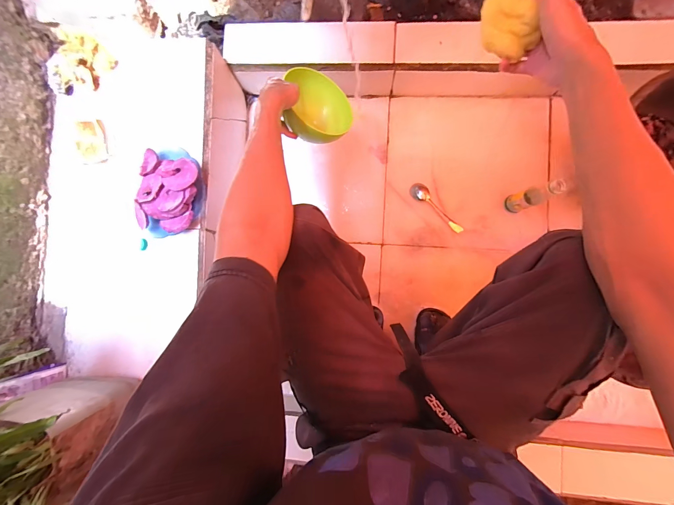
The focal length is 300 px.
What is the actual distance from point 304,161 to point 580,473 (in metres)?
0.887

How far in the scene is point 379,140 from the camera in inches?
31.01

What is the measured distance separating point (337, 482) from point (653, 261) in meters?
0.306

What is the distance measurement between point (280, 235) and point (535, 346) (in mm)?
324

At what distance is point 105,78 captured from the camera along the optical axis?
0.634 m

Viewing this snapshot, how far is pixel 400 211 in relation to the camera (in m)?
0.777

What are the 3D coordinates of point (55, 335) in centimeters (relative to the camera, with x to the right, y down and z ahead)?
(-59.0, 17.4, 63.5)

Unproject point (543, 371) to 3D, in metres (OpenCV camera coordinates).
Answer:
(0.244, 0.140, 0.358)

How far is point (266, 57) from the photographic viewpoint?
70.8 cm

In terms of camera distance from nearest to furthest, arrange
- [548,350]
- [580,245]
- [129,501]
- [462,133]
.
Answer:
1. [129,501]
2. [580,245]
3. [548,350]
4. [462,133]

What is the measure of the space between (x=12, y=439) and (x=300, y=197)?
1.990 feet

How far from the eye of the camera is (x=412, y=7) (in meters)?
0.836

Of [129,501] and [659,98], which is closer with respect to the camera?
[129,501]

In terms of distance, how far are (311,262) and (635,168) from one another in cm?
32.5

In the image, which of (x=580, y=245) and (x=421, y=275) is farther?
(x=421, y=275)

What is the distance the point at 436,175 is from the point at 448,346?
49.0cm

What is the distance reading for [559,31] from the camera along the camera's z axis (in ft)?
1.095

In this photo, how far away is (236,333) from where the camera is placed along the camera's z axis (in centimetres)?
23.6

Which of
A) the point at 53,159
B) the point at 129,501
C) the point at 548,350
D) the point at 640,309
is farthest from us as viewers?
the point at 53,159

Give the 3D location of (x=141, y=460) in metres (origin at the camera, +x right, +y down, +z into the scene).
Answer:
(-0.109, 0.116, 0.169)

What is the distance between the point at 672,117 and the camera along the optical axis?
66.4 centimetres

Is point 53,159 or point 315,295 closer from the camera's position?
point 315,295

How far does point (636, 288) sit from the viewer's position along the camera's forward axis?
0.840 feet
